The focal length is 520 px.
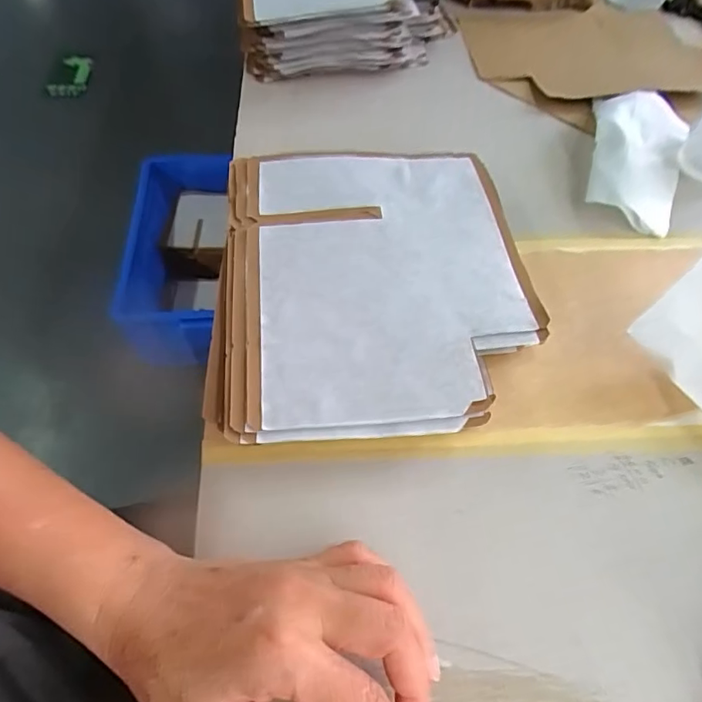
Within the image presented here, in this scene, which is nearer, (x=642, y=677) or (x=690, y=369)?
(x=642, y=677)

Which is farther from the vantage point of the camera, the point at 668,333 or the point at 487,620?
the point at 668,333

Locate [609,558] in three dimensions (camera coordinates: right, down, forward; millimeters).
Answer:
(142, 114, 287)

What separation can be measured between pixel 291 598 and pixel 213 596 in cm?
3.6

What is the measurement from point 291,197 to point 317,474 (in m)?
0.21

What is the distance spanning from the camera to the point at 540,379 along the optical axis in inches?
13.74

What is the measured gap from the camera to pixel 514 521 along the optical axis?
297 millimetres

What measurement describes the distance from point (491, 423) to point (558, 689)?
140mm

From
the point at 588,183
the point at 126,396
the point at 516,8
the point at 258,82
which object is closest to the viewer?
the point at 588,183

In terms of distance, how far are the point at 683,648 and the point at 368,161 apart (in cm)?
37.9

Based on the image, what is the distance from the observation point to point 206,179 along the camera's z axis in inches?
52.71

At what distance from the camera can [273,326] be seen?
0.34 metres

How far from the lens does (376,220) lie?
39.1 centimetres

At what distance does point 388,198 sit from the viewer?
1.322 feet

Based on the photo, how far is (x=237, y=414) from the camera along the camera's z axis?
301 mm

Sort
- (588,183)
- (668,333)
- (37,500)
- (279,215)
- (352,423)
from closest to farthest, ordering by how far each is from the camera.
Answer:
(37,500), (352,423), (668,333), (279,215), (588,183)

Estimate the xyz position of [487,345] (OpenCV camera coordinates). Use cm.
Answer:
(8.7, -0.3, 33.2)

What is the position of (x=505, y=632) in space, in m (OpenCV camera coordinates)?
(0.079, 0.143, 0.266)

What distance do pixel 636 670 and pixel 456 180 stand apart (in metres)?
0.34

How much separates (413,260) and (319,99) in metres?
0.27

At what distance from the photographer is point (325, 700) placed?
0.651 ft

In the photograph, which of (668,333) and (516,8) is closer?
(668,333)

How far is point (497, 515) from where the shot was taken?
0.30 m
